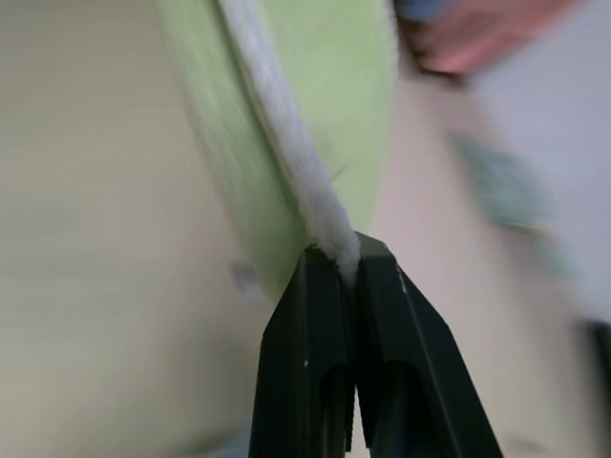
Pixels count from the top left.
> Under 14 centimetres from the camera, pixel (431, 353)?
yes
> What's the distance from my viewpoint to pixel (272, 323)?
It's about 6.7 centimetres away.
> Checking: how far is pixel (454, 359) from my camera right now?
Roughly 6.3 centimetres from the viewpoint.
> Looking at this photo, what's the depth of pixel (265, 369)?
Depth: 6.2 centimetres.
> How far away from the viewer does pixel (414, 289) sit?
Its depth is about 7.1 centimetres.
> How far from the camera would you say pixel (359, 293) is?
I'd say 7.1 centimetres.
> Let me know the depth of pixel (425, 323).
I'd say 6.7 centimetres.
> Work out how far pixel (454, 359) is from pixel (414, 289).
Best guess: 1.4 centimetres.
